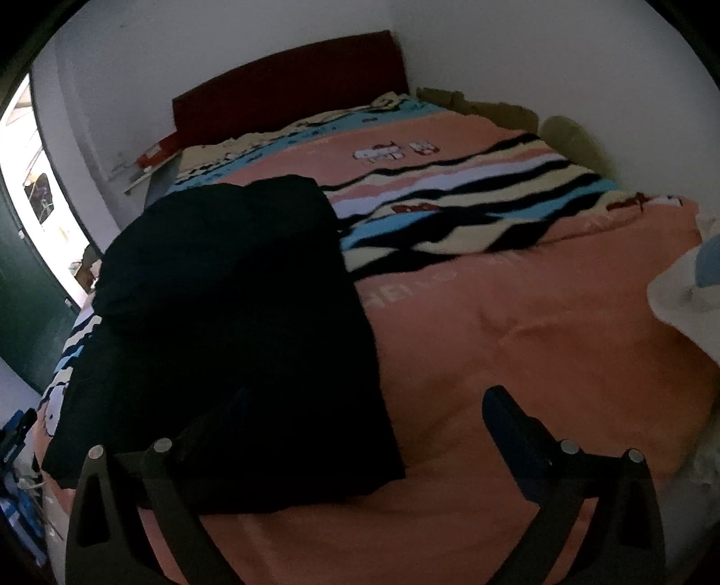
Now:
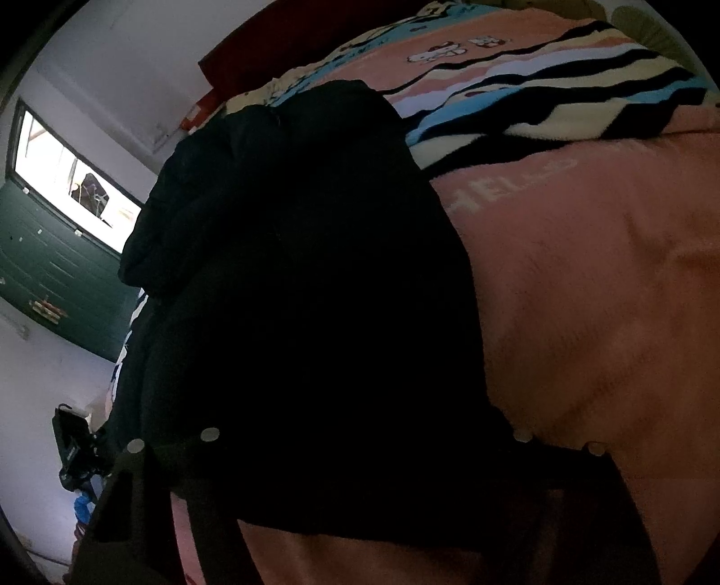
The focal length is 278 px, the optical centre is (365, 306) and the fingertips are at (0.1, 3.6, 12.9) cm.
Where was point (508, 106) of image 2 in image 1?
[418, 228]
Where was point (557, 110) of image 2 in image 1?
[455, 231]
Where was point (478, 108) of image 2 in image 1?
[396, 227]
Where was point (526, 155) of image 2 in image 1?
[424, 266]
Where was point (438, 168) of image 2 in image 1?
[361, 272]
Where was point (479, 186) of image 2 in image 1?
[386, 290]
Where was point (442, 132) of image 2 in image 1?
[368, 244]
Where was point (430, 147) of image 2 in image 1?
[357, 254]
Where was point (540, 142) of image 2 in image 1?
[437, 256]
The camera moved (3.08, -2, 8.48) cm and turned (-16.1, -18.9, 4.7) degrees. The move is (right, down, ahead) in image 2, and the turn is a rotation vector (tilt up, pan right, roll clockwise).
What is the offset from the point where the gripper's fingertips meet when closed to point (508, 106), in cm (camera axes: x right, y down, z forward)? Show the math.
Match in image 1: (418, 228)
Lens distortion: too large to triangulate
Depth ≈ 16.1 cm
Right of the camera ≈ 11.8 cm
Down from the camera ≈ -16.5 cm
Offset = (right, down, depth) - fingertips = (11.8, -16.5, 16.1) - (0.1, 3.6, 12.9) = (11.7, -20.1, 3.2) cm
Would the fingertips close on that exact spot? no
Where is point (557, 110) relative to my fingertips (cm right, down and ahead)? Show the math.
Match in image 1: (455, 231)
Lens distortion: too large to triangulate
Depth ≈ 14.1 cm
Right of the camera ≈ 15.6 cm
Down from the camera ≈ -16.0 cm
Offset = (right, down, depth) - fingertips = (15.6, -16.0, 14.1) - (0.1, 3.6, 12.9) = (15.5, -19.6, 1.2) cm
Would the fingertips close on that exact spot? no
